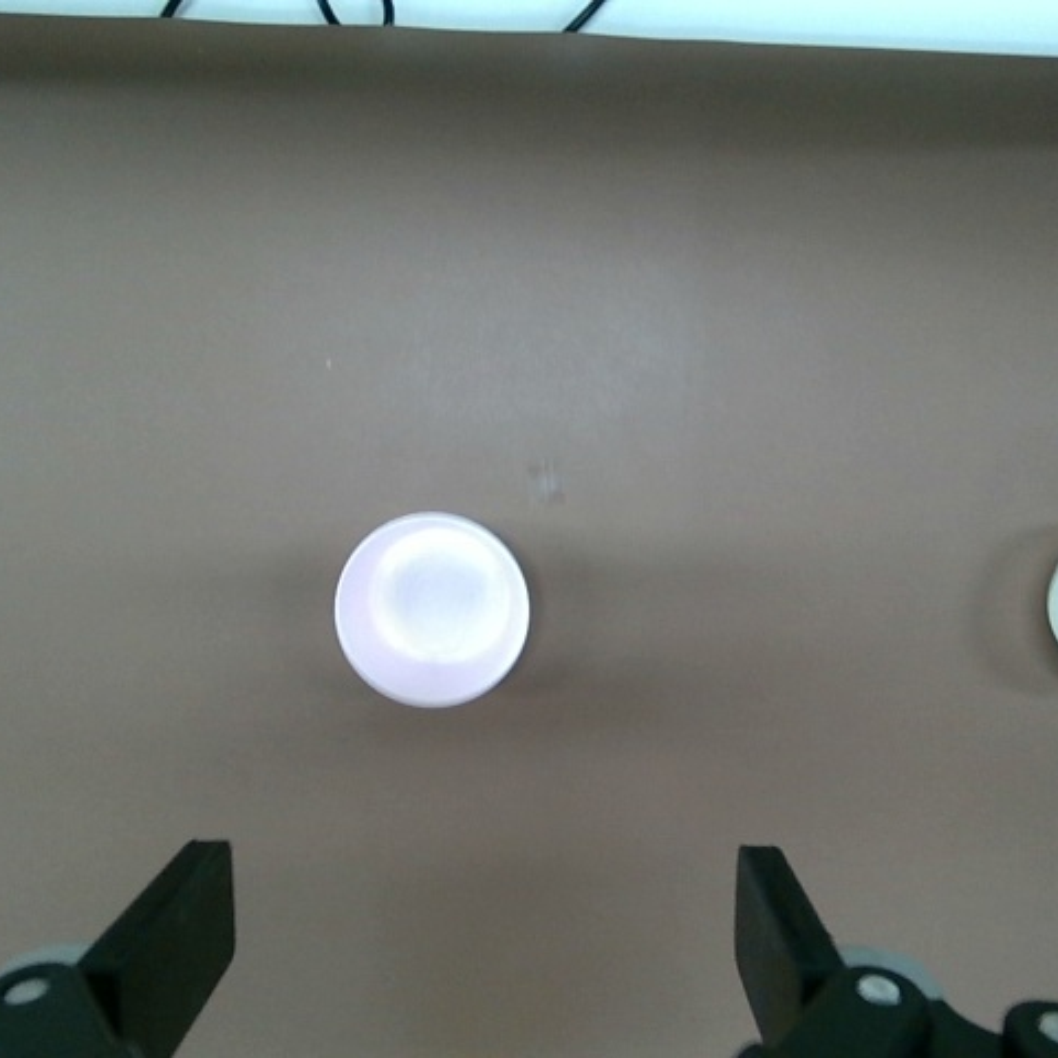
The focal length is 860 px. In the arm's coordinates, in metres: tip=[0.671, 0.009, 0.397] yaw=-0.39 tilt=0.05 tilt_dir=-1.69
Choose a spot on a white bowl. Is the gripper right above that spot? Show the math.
White bowl: at (430, 596)
Where the gripper would land: (518, 549)
Error right in the picture ~ -0.058 m
Error up in the picture ~ -0.029 m
Picture right, in the arm's axes = (cos(yaw), sin(yaw)) = (cos(-0.39), sin(-0.39)) = (0.925, -0.380)
Picture up, in the arm's axes = (-sin(yaw), cos(yaw)) = (0.380, 0.925)
Move = error right * picture right + error up * picture up = -0.058 * (0.925, -0.380) + (-0.029) * (0.380, 0.925) = (-0.065, -0.005) m
Goal = tip + move = (0.671, 0.009) + (-0.065, -0.005) = (0.606, 0.004) m
Distance to move = sqrt((-0.065)**2 + (-0.005)**2) = 0.065 m
Lined up (within 0.02 m)? 0.065 >= 0.02, so no
